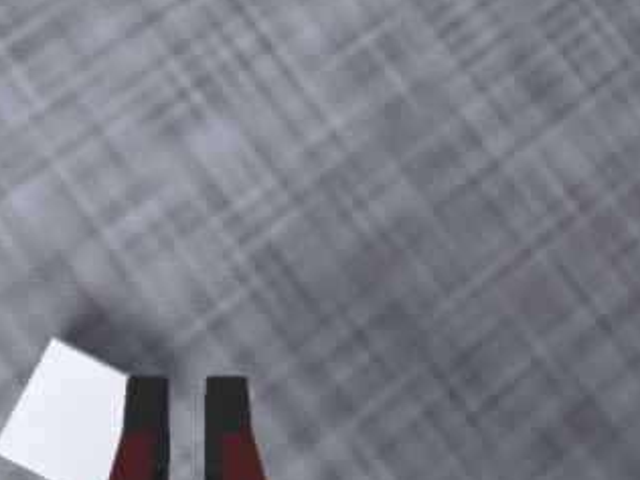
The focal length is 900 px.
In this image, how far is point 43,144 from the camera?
20.1cm

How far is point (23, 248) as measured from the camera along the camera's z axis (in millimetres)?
197

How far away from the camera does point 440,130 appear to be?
0.739 feet

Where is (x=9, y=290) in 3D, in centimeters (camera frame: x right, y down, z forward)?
(-6.9, 1.1, 19.6)

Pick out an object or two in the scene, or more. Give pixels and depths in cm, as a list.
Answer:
- block (67, 420): 17.9 cm

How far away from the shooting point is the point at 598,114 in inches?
9.31

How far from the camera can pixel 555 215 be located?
0.230 m

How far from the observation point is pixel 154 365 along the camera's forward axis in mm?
202

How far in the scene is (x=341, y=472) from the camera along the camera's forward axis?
0.690 ft

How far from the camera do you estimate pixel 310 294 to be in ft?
0.698

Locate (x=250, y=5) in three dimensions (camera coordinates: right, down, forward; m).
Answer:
(-0.017, -0.057, 0.216)
